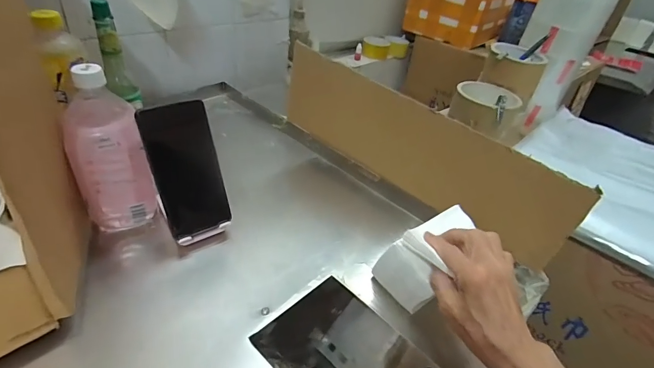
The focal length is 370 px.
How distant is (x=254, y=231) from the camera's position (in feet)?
1.638

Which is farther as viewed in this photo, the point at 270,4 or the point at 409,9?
the point at 409,9

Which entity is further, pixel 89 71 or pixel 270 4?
pixel 270 4

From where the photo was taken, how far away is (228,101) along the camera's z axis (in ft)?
2.614

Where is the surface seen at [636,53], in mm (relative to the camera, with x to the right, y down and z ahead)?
(1328, -558, 1588)

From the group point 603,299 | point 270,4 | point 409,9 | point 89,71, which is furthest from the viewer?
point 409,9

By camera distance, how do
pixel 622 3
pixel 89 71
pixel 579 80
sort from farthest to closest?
pixel 622 3, pixel 579 80, pixel 89 71

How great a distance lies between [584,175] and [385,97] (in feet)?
1.119

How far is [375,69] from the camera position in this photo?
1170 millimetres

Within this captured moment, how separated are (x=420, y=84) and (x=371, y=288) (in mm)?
989

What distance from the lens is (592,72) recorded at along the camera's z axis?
1093 mm

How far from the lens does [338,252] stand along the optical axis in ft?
1.609

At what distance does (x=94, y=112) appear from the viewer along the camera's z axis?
1.338 ft

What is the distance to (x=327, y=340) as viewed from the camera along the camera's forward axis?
1.774 ft

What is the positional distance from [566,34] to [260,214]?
580 mm

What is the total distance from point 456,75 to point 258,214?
0.932 meters

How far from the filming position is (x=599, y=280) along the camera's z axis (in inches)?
20.02

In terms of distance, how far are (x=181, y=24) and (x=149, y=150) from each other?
1.252 feet

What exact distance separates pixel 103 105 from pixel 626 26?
7.047ft

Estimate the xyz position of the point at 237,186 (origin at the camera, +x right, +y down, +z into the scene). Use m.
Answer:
(-0.131, 0.004, 0.541)

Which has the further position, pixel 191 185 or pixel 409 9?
pixel 409 9

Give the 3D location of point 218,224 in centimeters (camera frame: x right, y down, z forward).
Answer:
(-14.1, 5.3, 48.1)

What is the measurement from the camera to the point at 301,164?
2.024ft
